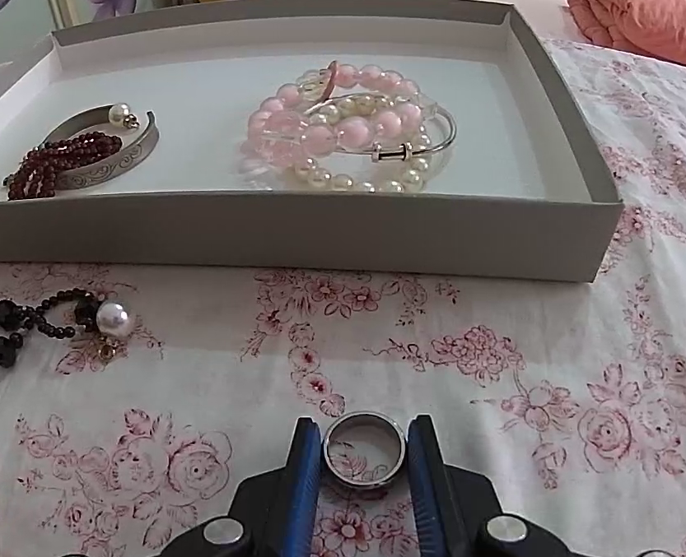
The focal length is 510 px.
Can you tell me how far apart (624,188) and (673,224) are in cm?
2.6

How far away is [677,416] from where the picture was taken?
0.12 meters

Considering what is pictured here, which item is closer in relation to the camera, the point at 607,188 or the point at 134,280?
the point at 607,188

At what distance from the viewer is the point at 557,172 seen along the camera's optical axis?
0.618 feet

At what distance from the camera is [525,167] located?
20.1 centimetres

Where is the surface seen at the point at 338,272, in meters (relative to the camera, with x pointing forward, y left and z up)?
(0.165, 0.001, 0.002)

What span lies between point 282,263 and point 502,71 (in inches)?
7.44

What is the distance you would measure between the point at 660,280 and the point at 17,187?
268mm

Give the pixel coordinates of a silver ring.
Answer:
(364, 458)

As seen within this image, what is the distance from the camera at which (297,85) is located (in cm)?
22.9

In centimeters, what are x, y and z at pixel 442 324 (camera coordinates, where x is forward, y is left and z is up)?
(15.0, -3.0, -1.4)

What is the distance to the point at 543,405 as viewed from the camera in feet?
0.42

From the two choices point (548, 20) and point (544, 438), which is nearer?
point (544, 438)

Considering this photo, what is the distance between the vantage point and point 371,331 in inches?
5.87

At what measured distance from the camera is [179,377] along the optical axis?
141 mm

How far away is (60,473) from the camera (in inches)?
4.73

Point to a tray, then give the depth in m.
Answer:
(235, 255), 0.162 m

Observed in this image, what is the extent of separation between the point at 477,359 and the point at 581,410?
0.111ft
